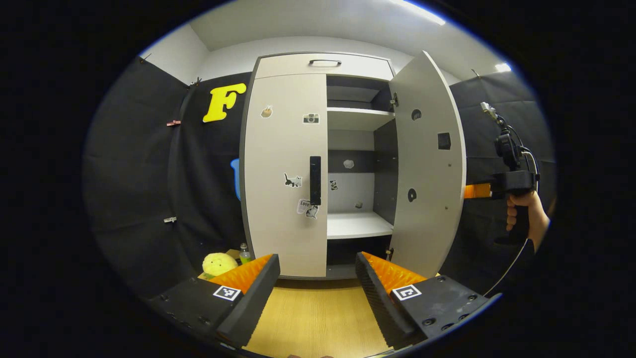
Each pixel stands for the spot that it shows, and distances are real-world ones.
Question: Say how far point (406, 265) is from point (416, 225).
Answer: 14.8 cm

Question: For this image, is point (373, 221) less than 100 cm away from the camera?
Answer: yes

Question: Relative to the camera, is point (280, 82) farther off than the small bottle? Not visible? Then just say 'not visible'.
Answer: no

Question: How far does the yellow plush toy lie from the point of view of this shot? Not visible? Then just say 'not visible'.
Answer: 55.5 cm

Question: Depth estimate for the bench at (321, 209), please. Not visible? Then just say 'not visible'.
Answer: not visible

